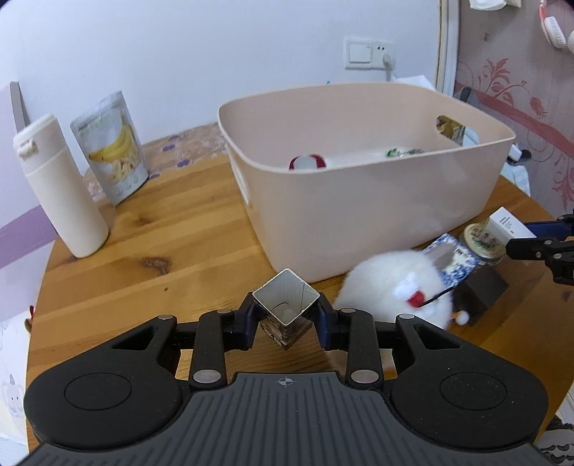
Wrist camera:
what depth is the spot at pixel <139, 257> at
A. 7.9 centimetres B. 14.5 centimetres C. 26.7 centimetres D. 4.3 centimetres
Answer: C.
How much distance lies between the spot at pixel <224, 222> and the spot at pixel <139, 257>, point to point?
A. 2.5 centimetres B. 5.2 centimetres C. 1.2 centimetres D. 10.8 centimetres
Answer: D.
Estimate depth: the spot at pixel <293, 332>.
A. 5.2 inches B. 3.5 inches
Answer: A.
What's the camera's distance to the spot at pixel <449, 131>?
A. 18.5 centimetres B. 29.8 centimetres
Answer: B.
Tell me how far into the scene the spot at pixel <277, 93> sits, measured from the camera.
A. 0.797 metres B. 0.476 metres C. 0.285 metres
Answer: C.
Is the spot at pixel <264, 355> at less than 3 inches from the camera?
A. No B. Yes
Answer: A.
